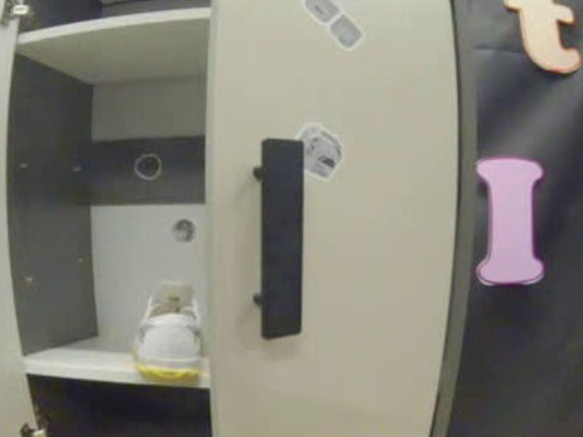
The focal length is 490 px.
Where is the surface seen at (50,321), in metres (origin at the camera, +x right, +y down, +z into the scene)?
(-0.336, 0.150, 0.589)

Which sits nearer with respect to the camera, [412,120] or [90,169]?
[412,120]

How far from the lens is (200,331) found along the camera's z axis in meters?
0.474

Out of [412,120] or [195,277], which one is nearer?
[412,120]

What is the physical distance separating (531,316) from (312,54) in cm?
89.5

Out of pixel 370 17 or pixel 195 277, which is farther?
pixel 195 277

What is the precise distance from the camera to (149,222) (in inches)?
30.03

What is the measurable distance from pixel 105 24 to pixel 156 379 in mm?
456

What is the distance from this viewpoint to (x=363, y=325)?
1.243 feet

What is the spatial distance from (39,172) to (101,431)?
0.463m

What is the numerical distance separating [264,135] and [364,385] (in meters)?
0.247

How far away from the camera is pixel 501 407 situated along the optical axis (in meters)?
0.965

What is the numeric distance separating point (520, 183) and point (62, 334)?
94.6cm

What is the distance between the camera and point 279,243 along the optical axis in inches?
12.44

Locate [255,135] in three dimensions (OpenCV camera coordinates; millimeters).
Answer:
(-24, -64, 318)

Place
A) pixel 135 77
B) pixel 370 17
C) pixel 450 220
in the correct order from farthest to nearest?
pixel 135 77 > pixel 450 220 > pixel 370 17

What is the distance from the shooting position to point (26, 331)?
0.509m

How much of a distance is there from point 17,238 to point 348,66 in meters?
0.430

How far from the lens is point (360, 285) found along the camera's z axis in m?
0.375

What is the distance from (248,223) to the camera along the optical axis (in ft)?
1.037

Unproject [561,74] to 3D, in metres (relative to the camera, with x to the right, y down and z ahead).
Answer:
(0.624, -0.415, 0.946)

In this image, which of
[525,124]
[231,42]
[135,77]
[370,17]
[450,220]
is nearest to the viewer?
[231,42]

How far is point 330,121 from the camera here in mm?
353
